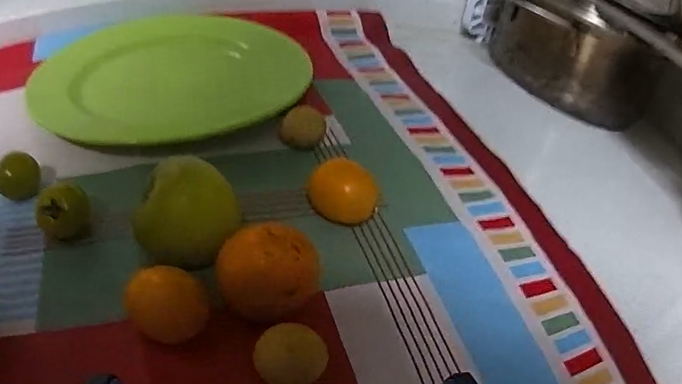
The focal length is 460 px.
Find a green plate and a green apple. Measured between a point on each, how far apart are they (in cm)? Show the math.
Green plate: at (150, 81), depth ~ 32.6 cm
Green apple: at (187, 211), depth ~ 18.5 cm
Difference in the image plane ~ 13.0 cm
Depth difference = 32.6 - 18.5 = 14.1 cm
Total distance = sqrt(difference in the image plane**2 + depth difference**2) = sqrt(13.0**2 + 14.1**2) = 19.2 cm
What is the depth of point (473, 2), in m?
0.441
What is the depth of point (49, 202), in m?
0.202
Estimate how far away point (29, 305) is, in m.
0.188
